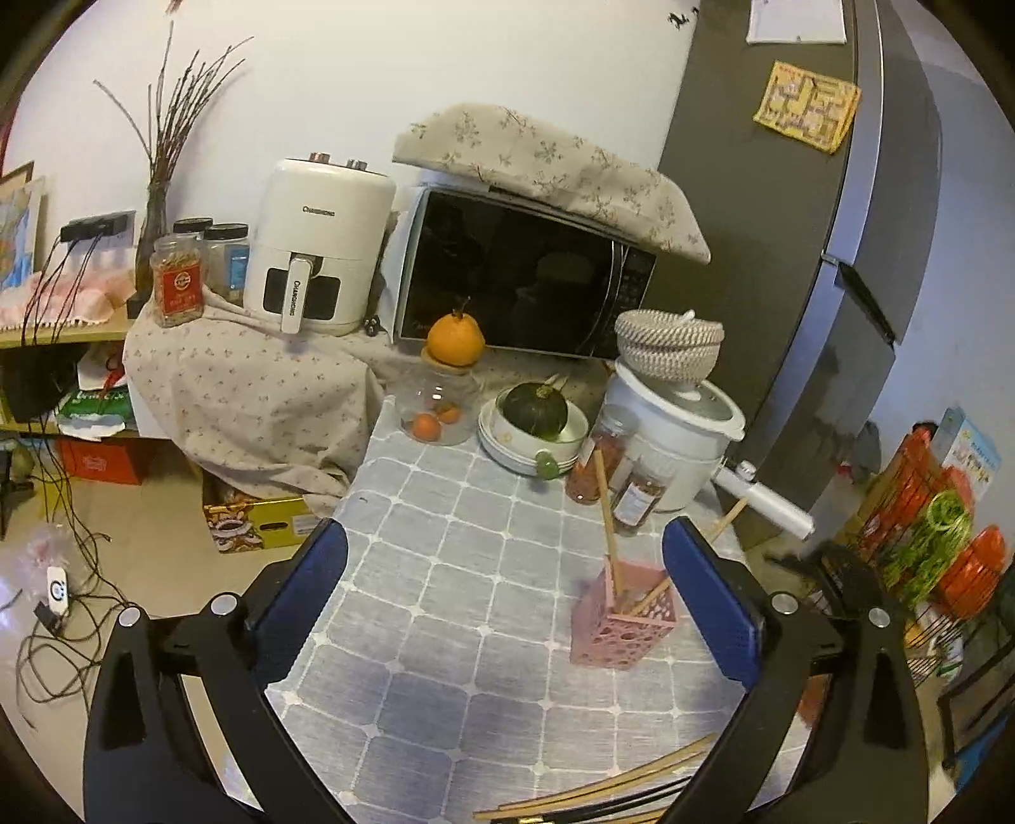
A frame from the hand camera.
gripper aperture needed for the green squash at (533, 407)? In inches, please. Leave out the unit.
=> 3.9
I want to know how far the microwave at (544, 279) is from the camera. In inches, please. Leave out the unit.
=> 24.9
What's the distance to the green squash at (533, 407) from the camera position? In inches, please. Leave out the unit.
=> 23.0
